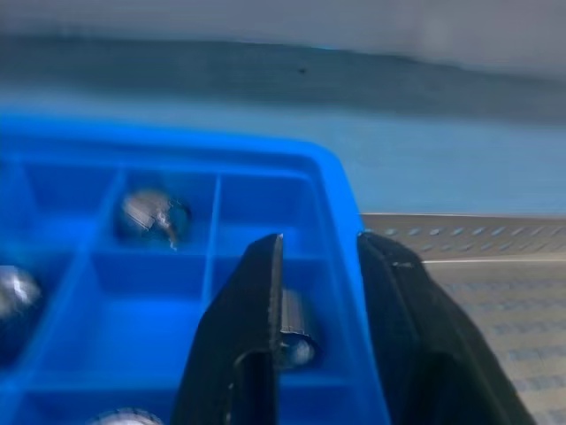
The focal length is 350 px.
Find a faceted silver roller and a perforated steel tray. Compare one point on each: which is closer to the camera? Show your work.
Faceted silver roller: at (150, 214), depth ≈ 17.8 cm
Perforated steel tray: at (500, 266), depth ≈ 24.5 cm
Compare the depths: 17.8 < 24.5
Answer: faceted silver roller
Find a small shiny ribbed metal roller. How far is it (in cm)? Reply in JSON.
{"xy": [302, 341], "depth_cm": 14.0}
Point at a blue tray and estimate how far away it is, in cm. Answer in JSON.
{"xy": [91, 278], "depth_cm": 14.8}
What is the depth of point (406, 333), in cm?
6.4
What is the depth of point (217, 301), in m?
0.070
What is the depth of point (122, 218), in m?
0.177
